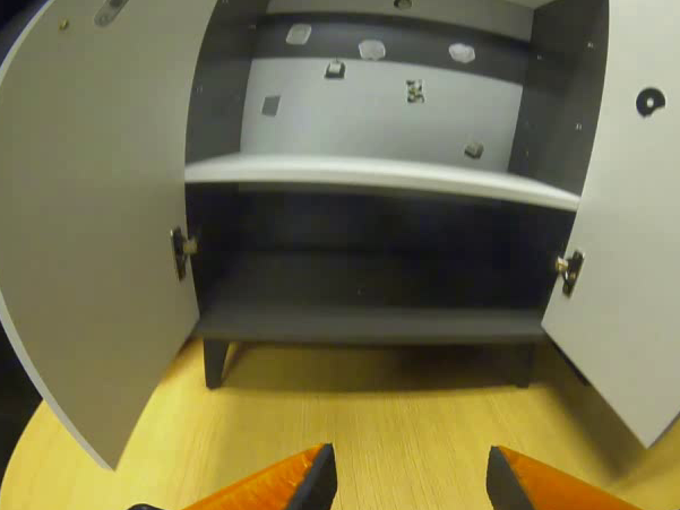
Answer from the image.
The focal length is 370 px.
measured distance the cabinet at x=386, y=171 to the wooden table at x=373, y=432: 334 mm
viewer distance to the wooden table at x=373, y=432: 375 mm
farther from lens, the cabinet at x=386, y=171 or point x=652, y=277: The cabinet at x=386, y=171
